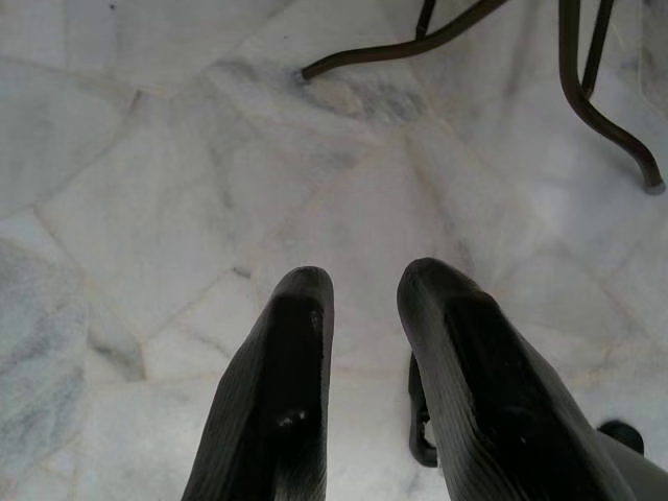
Input: What's the depth of point [211, 325] in this frame (cm)? Roughly is fine. Reply in plain English.
Output: I'd say 71 centimeters.
Input: What's the depth of point [129, 426] in this frame (cm)? Roughly is fine. Reply in plain English.
Output: I'd say 68 centimeters.
Input: What's the depth of point [307, 154] in this frame (cm)? Roughly is fine. Reply in plain English.
Output: I'd say 75 centimeters.
Input: What's the depth of point [360, 375] in this frame (cm)? Roughly is fine. Reply in plain English.
Output: I'd say 68 centimeters.
